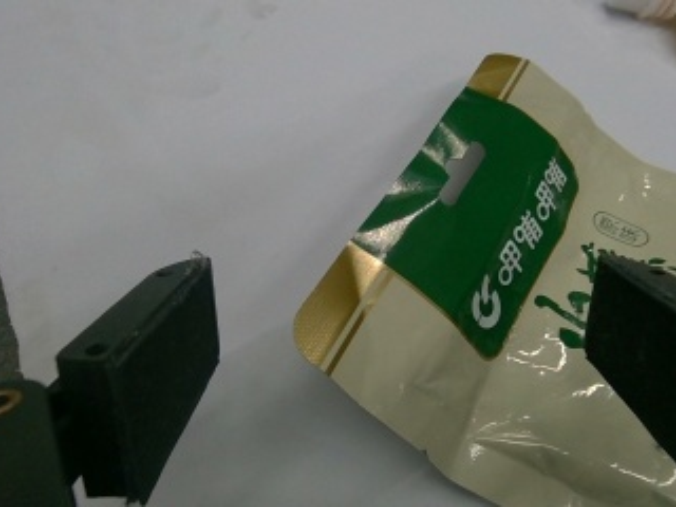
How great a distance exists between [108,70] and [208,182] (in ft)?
0.238

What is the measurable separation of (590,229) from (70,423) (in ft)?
0.481

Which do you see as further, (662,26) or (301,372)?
(662,26)

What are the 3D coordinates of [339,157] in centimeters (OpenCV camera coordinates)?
(0.1, -3.3, 15.9)

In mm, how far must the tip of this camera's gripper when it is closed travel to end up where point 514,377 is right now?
40

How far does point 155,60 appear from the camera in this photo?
0.185 metres

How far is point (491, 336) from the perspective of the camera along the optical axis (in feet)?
0.373

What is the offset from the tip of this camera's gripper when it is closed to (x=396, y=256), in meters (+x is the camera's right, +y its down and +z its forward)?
(0.000, -0.007, -0.007)

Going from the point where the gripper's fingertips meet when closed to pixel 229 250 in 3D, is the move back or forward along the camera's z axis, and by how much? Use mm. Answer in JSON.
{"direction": "forward", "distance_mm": 26}

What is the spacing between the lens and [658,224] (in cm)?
14.6

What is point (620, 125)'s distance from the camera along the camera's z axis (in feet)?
0.558

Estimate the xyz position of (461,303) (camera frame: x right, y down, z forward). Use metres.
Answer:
(0.030, 0.012, 0.109)

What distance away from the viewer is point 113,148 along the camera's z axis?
0.160 m

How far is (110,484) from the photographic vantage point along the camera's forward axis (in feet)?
0.214

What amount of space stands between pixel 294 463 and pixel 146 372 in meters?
0.055

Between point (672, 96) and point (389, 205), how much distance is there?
0.149m

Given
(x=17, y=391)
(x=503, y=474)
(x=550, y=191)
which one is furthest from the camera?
(x=550, y=191)

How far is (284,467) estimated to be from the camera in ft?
0.355

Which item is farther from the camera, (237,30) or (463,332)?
(237,30)

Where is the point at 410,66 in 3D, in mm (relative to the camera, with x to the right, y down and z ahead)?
(30, -76, 185)

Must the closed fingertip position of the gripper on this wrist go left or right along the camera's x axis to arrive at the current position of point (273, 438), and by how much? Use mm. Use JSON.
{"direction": "left", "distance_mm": 29}

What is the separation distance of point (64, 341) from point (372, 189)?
10.0cm

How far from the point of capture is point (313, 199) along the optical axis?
0.491ft

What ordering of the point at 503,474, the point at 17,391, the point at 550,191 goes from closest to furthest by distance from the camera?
the point at 17,391
the point at 503,474
the point at 550,191

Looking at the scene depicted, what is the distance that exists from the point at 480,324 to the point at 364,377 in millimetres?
35

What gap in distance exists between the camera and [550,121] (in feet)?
0.464

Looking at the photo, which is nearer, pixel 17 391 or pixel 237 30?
pixel 17 391
